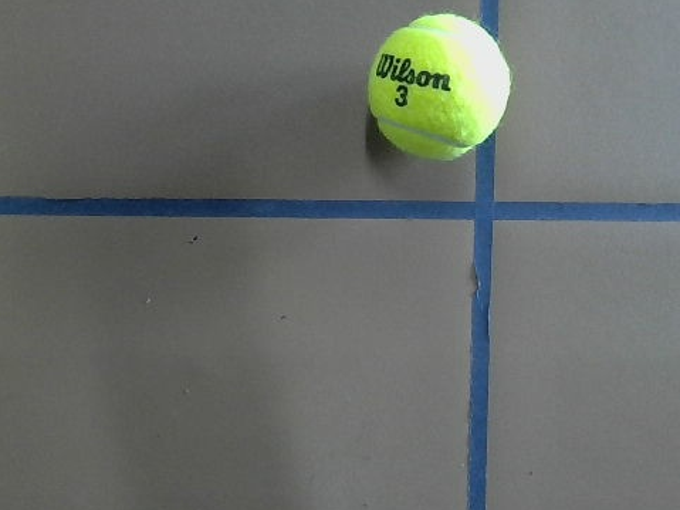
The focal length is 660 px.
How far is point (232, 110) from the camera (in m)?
0.36
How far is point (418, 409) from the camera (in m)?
0.36
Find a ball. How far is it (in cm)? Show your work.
Position in the image: (439, 81)
Endpoints: (375, 119), (502, 55)
Size in the image = √((502 − 375)² + (119 − 55)²) = 142 px
True size ≈ 6.5 cm
Depth = focal length × true size / size in the image = 660 × 6.5 / 142 = 30.2 cm
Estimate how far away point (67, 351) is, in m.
0.36
